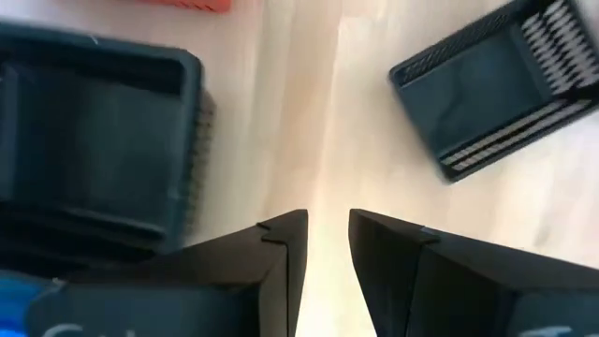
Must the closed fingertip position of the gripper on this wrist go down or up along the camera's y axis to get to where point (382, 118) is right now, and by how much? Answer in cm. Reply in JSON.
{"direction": "up", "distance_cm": 7.2}

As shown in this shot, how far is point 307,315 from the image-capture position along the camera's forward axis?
1.103ft

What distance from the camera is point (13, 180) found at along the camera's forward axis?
1.123ft

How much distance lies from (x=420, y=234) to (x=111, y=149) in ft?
1.162

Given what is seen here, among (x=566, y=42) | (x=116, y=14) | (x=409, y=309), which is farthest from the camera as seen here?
(x=116, y=14)

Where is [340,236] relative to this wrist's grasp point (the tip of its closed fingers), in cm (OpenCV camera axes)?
(3.0, 5.0, 21.3)

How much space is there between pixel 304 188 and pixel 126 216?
0.204 meters

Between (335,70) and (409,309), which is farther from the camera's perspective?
(335,70)

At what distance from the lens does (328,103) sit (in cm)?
30.7

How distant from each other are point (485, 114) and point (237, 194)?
263mm

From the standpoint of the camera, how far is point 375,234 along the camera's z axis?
0.084m

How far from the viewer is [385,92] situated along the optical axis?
0.300m

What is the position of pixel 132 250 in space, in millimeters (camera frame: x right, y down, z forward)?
(-179, 83, 317)

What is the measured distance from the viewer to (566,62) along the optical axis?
27.8 cm

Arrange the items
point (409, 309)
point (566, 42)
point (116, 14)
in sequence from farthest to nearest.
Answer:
point (116, 14), point (566, 42), point (409, 309)

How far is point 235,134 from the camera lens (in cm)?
32.0

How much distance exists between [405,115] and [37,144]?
403mm

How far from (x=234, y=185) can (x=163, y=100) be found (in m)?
0.118

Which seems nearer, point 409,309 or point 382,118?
point 409,309

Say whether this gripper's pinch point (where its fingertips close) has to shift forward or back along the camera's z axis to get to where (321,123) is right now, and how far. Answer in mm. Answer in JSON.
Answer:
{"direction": "forward", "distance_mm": 200}

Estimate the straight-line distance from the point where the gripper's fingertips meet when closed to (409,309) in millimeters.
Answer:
48

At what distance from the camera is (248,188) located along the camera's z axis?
12.82 inches

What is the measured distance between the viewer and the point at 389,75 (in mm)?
273

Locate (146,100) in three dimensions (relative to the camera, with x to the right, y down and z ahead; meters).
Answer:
(-0.166, -0.076, 0.321)

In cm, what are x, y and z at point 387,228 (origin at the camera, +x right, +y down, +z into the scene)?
(2.2, 1.5, 7.8)

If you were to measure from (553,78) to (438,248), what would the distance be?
32.1 centimetres
